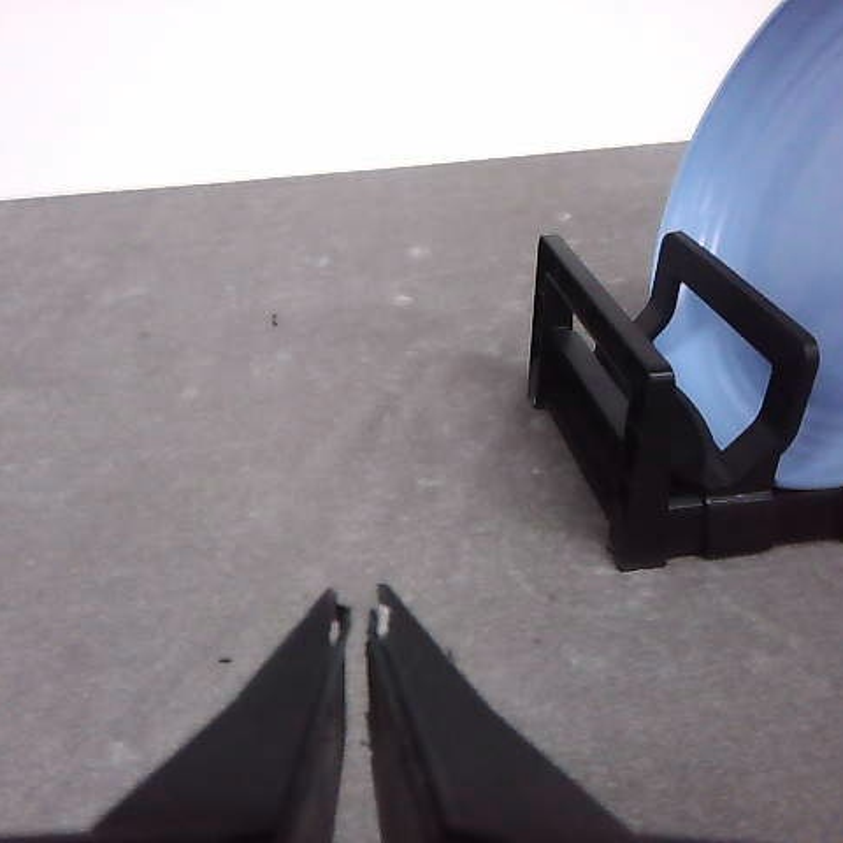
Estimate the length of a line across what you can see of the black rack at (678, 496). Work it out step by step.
True size ≈ 12.6 cm
Opposite edges: (685, 236), (727, 554)
Size in pixels = sqrt((727 - 685)^2 + (554 - 236)^2) = 321 px
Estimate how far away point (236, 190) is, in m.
0.672
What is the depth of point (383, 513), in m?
0.313
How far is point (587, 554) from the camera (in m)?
0.287
